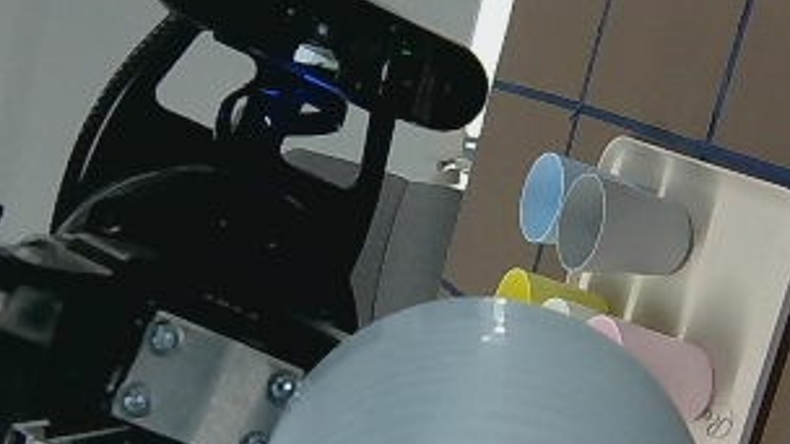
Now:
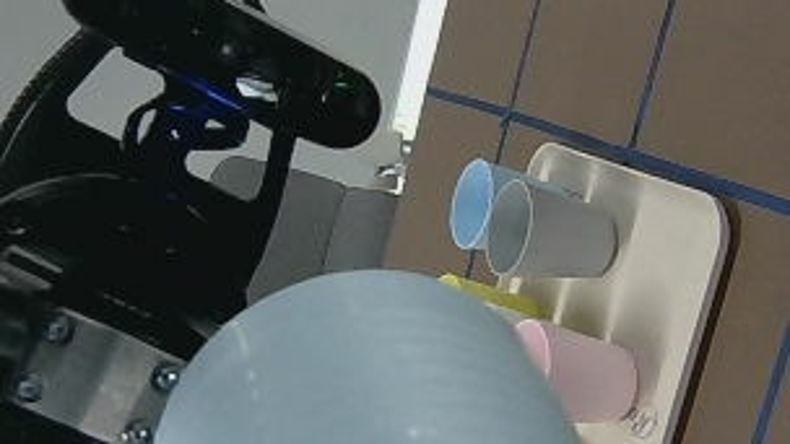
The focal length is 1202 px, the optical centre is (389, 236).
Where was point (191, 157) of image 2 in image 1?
[286, 144]
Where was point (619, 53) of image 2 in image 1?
[696, 45]
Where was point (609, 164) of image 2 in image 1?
[685, 159]
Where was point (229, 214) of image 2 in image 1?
[330, 204]
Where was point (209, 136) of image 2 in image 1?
[304, 121]
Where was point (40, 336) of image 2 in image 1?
moved
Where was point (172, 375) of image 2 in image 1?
moved
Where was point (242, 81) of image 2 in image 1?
moved
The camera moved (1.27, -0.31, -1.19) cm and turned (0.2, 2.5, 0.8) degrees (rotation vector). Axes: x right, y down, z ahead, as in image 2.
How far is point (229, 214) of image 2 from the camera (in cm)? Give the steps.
Same point in image 1: (330, 204)
Lens distortion: small
Without the rotation = (330, 204) rotated by (-0.2, -2.5, -0.8) degrees = (277, 209)
Shift in x = 277 − 229 = 48 px
Pixels from centre = 277 − 389 = -112 px
Depth = (focal length × move right − pixels from centre × move ahead) / shift = (1202 × 1.27 − (-112) × (-1.19)) / 48 = (1526.54 − 133.28) / 48 = 1393.26 / 48 = 29.0 cm
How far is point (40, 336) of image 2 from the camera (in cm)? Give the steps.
Same point in image 1: it moved, so can't triangulate
Depth by eye ≈ 22.6 cm
